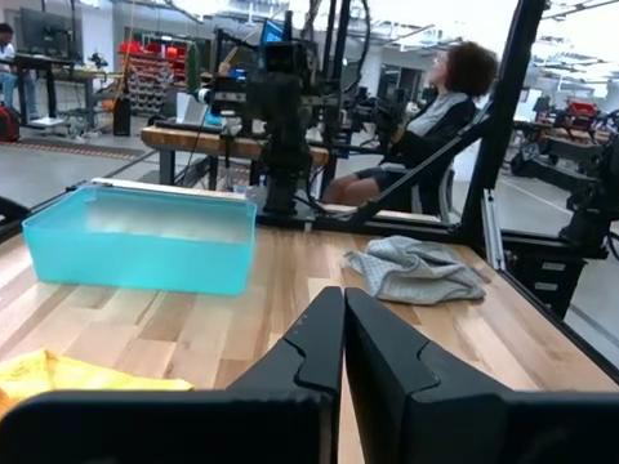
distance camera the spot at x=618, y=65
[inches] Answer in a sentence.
The estimated depth of the spot at x=618, y=65 from the camera is 154.1 inches.
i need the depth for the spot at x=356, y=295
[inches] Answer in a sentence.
The spot at x=356, y=295 is at a depth of 3.8 inches.
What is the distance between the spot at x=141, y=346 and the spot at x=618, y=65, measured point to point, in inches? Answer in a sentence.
The real-world distance between the spot at x=141, y=346 and the spot at x=618, y=65 is approximately 196.0 inches.
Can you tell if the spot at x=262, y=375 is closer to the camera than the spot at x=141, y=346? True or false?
true
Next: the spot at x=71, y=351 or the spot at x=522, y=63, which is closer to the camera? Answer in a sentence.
When the spot at x=71, y=351 and the spot at x=522, y=63 are compared by distance to the camera, the closer is the spot at x=71, y=351.
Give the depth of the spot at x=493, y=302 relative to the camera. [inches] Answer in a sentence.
The spot at x=493, y=302 lies at roughly 22.7 inches from the camera.
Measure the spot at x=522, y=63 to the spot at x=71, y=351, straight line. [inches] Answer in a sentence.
The 3D distance between the spot at x=522, y=63 and the spot at x=71, y=351 comes to 30.0 inches.
